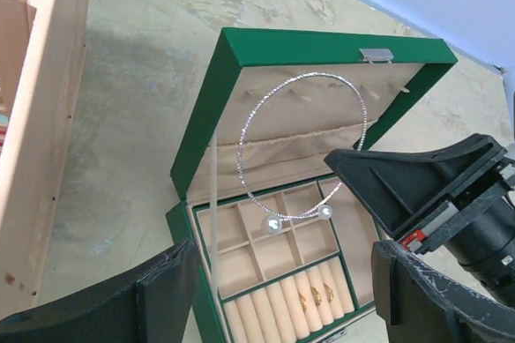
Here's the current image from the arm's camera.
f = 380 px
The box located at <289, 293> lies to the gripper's left.
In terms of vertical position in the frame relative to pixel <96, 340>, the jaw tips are further up.
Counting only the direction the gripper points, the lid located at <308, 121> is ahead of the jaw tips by 20 centimetres.
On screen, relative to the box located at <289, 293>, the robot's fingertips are higher.
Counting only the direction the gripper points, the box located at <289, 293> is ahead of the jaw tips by 9 centimetres.
